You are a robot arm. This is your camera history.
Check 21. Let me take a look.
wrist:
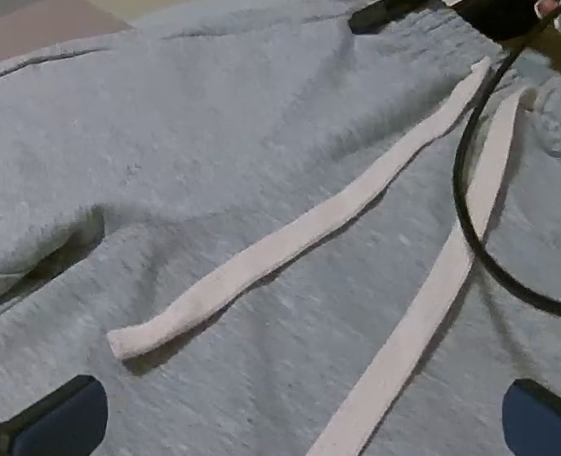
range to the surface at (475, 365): 20.1 cm
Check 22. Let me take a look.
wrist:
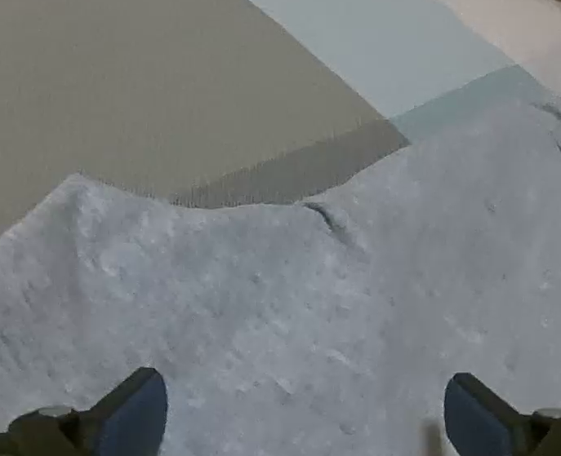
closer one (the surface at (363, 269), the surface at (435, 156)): the surface at (363, 269)
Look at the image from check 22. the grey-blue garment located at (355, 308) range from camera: 18.6 cm
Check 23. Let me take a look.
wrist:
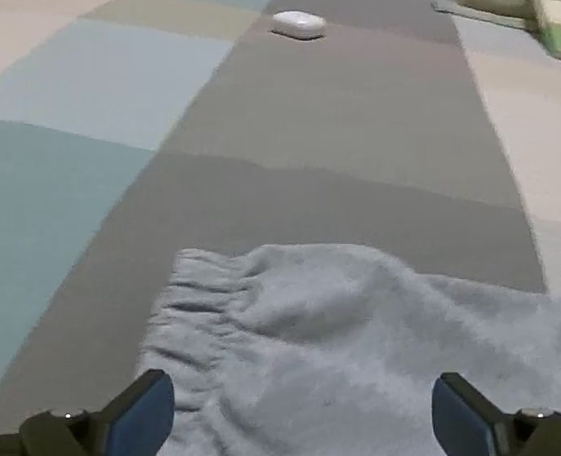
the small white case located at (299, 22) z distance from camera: 60.4 cm
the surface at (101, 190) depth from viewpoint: 33.5 cm
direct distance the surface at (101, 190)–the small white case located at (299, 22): 35.1 cm
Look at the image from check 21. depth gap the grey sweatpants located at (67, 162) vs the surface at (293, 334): 8.8 cm
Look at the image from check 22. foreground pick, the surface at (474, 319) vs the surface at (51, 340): the surface at (51, 340)
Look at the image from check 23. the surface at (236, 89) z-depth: 47.4 cm
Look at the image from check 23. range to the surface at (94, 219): 31.3 cm
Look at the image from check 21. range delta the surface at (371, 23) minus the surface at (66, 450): 26.4 cm
